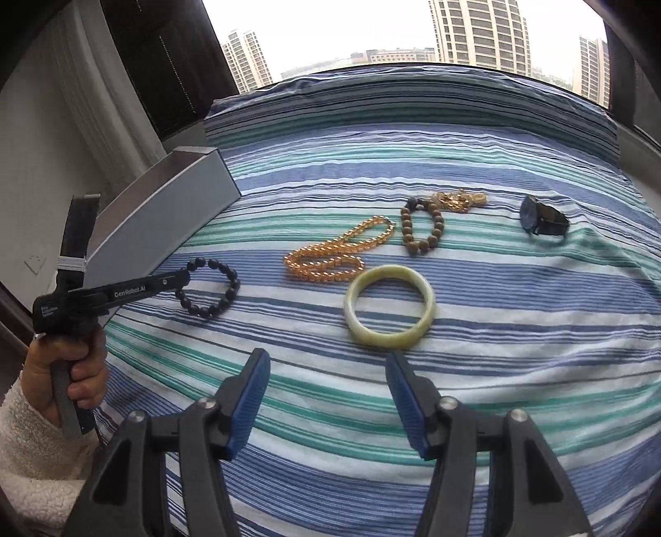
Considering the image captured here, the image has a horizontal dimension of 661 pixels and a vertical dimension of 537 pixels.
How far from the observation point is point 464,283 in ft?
0.69

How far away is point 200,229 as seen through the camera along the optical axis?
384 mm

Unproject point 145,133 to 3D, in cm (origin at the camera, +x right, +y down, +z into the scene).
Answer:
(-64.2, -53.3, 60.4)

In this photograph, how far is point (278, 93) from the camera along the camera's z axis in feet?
1.69

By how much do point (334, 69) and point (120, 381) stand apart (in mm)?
832

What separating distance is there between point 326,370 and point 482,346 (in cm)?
12.9

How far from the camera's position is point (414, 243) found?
241mm

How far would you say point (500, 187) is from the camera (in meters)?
0.28

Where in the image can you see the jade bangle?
[391,308]

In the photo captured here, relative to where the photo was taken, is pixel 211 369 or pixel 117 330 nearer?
pixel 211 369

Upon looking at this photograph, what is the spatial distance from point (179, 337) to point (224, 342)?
0.224ft

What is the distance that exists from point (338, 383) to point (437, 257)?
0.15 metres

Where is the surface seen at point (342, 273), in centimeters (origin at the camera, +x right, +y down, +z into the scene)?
(1.5, -1.1, 24.7)

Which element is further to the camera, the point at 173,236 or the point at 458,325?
the point at 173,236

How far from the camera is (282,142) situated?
54.1 cm

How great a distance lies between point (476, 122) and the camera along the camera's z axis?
414mm

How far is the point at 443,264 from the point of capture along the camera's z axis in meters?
0.23

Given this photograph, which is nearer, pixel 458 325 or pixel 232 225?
pixel 458 325
